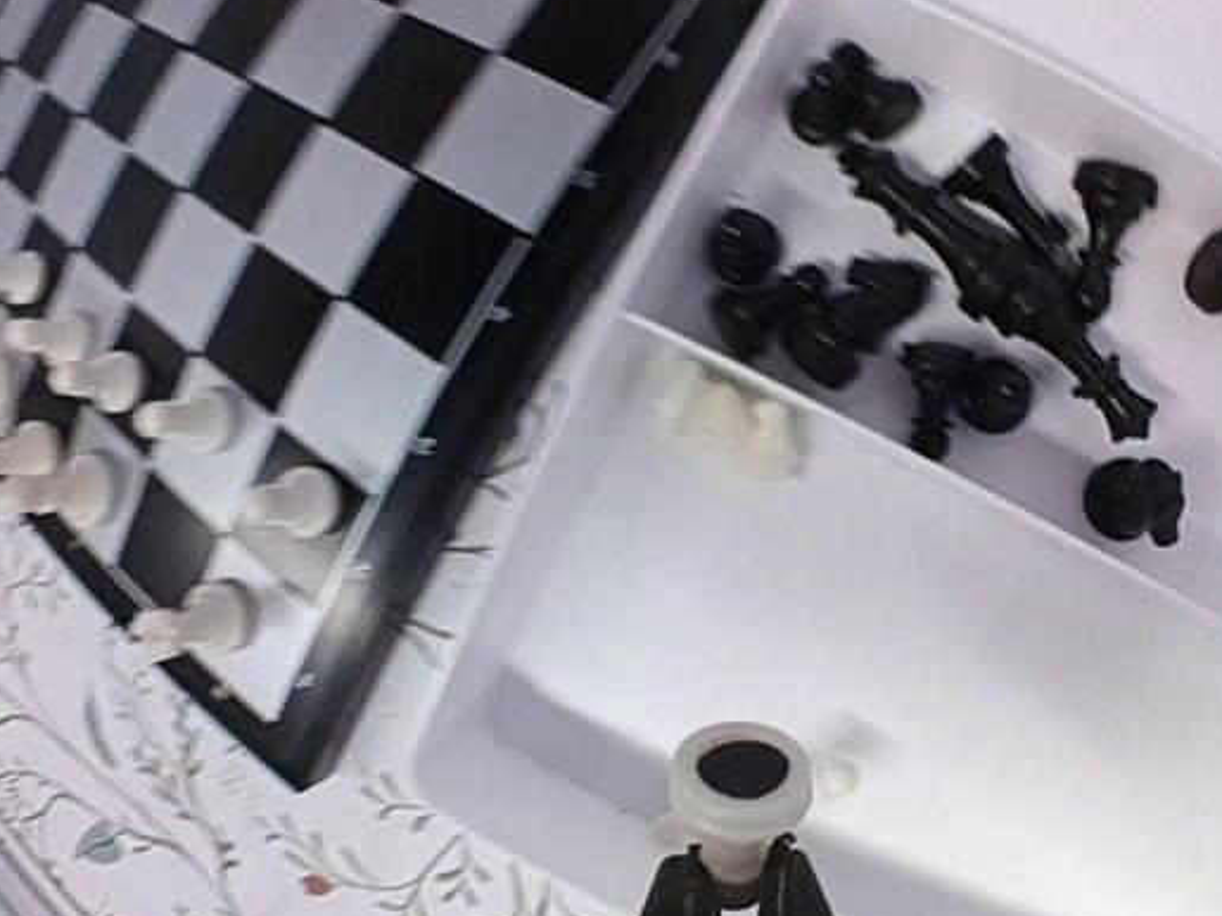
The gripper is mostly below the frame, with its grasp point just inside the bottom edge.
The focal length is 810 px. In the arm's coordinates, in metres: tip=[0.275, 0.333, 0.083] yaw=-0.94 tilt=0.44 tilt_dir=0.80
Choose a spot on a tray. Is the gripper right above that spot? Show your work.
Tray: at (1030, 713)
Spot straight below the gripper: (763, 710)
Error right in the picture: about 0.059 m
Error up in the picture: about -0.004 m
Picture right, in the arm's axes = (cos(yaw), sin(yaw)) = (cos(-0.94), sin(-0.94)) = (0.590, -0.808)
Picture up, in the arm's axes = (-sin(yaw), cos(yaw)) = (0.808, 0.590)
Move = error right * picture right + error up * picture up = 0.059 * (0.590, -0.808) + (-0.004) * (0.808, 0.590) = (0.032, -0.050) m
Target = tip + move = (0.275, 0.333) + (0.032, -0.050) = (0.307, 0.283) m
Length of the move = sqrt(0.032^2 + (-0.050)^2) = 0.059 m
Lined up (within 0.02 m)? 0.059 >= 0.02, so no
